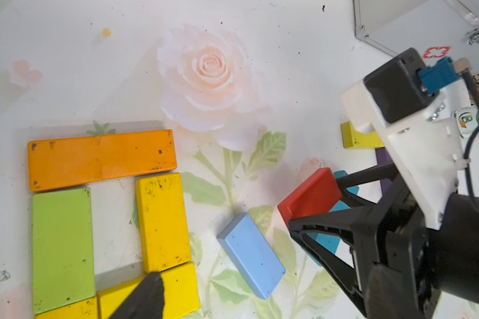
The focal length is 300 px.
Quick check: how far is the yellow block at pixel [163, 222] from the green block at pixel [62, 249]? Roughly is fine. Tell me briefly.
About 6 centimetres apart.

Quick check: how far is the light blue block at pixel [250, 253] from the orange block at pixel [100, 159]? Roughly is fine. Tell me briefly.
About 13 centimetres apart.

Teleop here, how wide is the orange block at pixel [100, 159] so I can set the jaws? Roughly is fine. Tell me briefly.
Somewhere near 3 centimetres.

